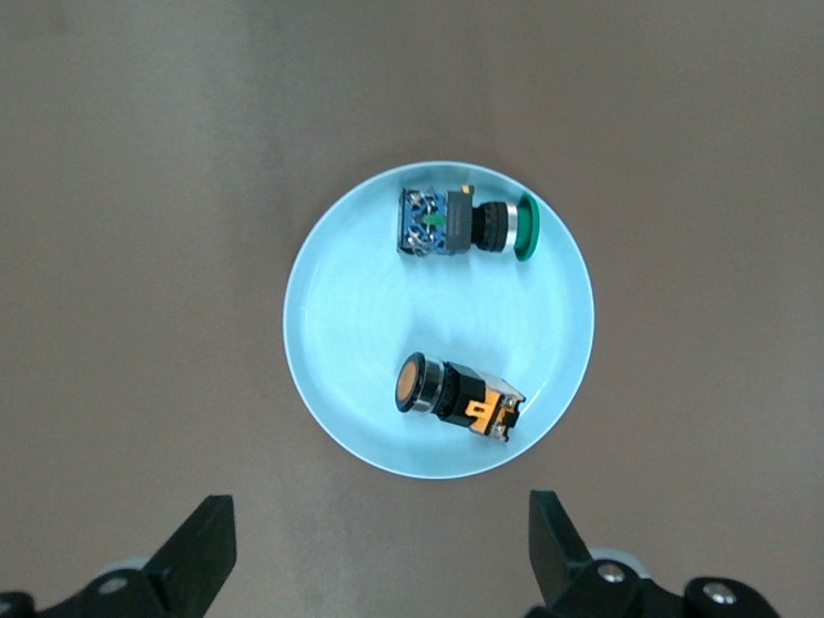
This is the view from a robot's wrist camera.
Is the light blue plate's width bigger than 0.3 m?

no

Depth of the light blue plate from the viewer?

0.296 m

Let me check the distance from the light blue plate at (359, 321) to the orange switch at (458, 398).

0.075 m

